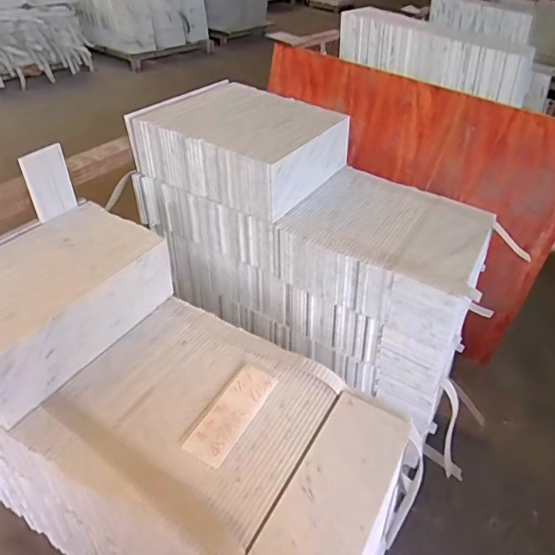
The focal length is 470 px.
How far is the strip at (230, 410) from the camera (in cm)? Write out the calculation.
Opposite edges: (261, 369), (198, 459)
Real size ≈ 21.2 cm
Size in pixels = sqrt((261 - 198)^2 + (459 - 369)^2) = 110 px
Distance from the camera = focal length * real size / size in pixels = 470 * 21.2 / 110 = 90.6 cm
